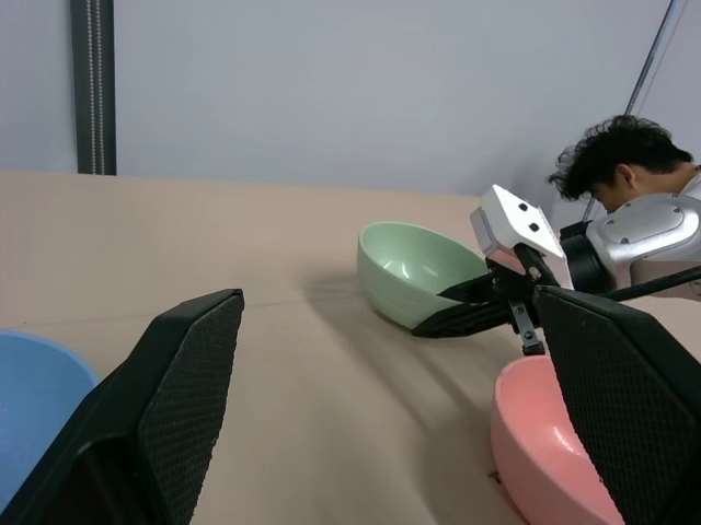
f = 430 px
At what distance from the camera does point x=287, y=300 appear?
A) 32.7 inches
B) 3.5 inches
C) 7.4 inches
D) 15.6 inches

D

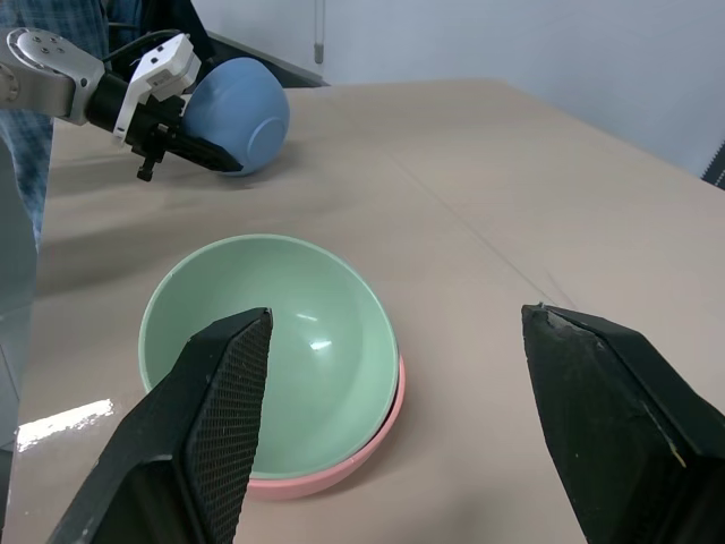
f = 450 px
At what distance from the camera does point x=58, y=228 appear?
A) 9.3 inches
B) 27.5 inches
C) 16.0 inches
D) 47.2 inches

C

